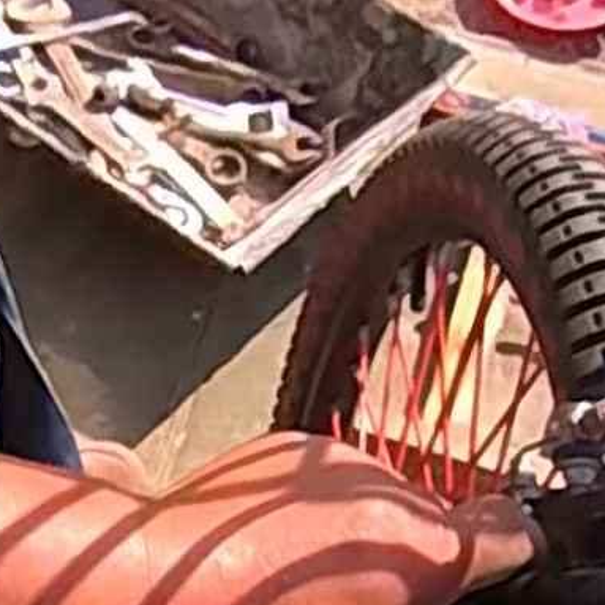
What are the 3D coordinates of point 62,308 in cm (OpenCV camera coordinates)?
(-20.2, 0.6, 100.9)

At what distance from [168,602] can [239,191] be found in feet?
2.510

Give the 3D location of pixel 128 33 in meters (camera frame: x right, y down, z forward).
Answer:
(-0.164, -0.251, 1.156)

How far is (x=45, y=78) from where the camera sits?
3.612ft

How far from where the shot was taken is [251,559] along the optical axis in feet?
1.090

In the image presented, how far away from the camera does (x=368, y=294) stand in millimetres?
692

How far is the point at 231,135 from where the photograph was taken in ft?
3.568

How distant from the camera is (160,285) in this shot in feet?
3.362

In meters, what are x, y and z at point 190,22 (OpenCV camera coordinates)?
(-0.107, -0.263, 1.168)

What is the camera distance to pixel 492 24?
1.263m

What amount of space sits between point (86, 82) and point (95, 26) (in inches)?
3.04

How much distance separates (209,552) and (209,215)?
2.412ft

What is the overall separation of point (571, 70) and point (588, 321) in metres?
0.835

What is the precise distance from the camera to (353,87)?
1.097m

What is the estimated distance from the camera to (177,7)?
118.2cm

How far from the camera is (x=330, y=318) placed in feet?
2.376
